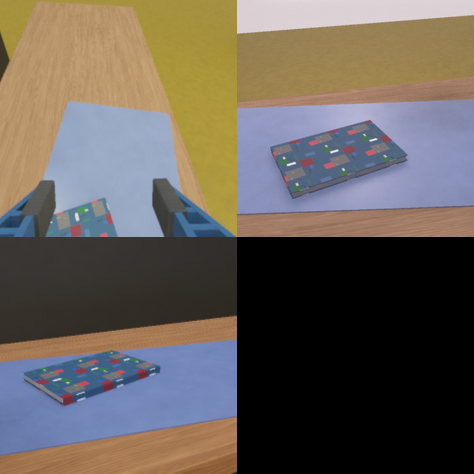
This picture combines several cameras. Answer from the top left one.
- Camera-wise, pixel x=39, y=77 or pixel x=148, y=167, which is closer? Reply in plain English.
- Closer: pixel x=148, y=167
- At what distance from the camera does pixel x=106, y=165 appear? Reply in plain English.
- About 45.9 cm.
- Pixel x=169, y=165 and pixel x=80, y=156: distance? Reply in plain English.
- Around 21.0 cm.
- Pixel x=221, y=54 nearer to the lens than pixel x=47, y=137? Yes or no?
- no
